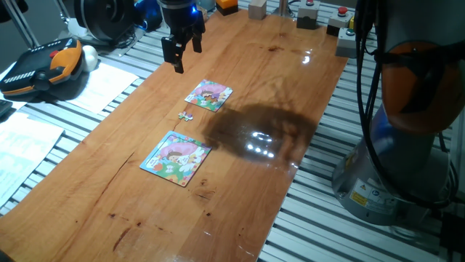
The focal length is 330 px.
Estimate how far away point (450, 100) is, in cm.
48.3
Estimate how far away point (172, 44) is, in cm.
72.9
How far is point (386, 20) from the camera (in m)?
0.498
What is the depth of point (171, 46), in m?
0.729
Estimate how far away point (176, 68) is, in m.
0.792
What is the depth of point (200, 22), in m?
0.814
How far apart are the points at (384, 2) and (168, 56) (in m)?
0.459
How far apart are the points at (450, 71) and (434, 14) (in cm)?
8.2
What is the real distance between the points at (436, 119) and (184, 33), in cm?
52.7
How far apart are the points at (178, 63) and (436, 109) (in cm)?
53.3
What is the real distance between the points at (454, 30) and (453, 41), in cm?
1.5
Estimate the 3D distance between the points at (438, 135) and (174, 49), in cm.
53.3
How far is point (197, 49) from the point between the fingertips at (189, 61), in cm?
4.3
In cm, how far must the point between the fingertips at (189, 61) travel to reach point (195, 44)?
4.9
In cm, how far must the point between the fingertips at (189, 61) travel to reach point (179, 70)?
5.4
